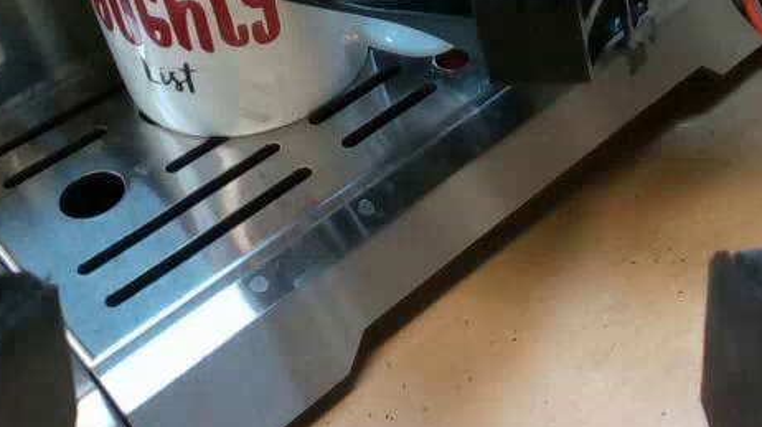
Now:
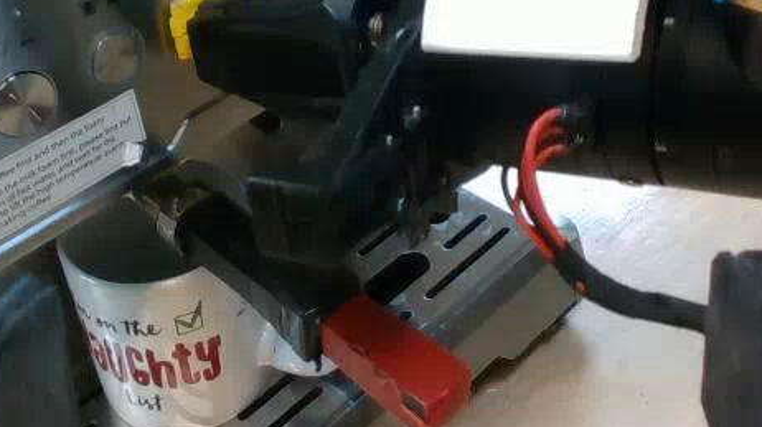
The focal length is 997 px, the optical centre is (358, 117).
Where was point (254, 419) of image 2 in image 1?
[333, 124]
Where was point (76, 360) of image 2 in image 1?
[84, 50]
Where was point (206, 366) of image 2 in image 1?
[257, 18]
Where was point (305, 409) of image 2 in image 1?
[408, 113]
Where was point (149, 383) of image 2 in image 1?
[171, 42]
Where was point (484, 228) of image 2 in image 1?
out of view
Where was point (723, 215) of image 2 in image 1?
out of view
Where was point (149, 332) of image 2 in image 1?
out of view
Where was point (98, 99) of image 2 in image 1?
out of view
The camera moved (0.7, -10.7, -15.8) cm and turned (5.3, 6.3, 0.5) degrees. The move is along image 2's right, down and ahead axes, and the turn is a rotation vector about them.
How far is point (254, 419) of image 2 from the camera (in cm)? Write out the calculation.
Same point in image 1: (333, 124)
Lens distortion: small
With the camera's turn undone = (333, 124) rotated by (-5.3, -6.3, -0.5) degrees = (223, 218)
Parallax in y = 218 - 419 = -201 px
Pixels from centre = 218 - 117 = 101 px
Depth = (focal length * move down - pixels from centre * move ahead) / parallax = (997 * (-10.7) - 101 * (-15.8)) / (-201) = (-10667.9 - (-1595.8)) / (-201) = -9072.1 / (-201) = 45.1 cm
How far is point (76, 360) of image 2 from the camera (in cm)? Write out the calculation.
Same point in image 1: (84, 50)
Lens distortion: small
With the camera's turn undone = (84, 50) rotated by (-5.3, -6.3, -0.5) degrees = (-38, 145)
Parallax in y = 145 - 360 = -215 px
Pixels from centre = 145 - 117 = 28 px
Depth = (focal length * move down - pixels from centre * move ahead) / parallax = (997 * (-10.7) - 28 * (-15.8)) / (-215) = (-10667.9 - (-442.4)) / (-215) = -10225.5 / (-215) = 47.6 cm
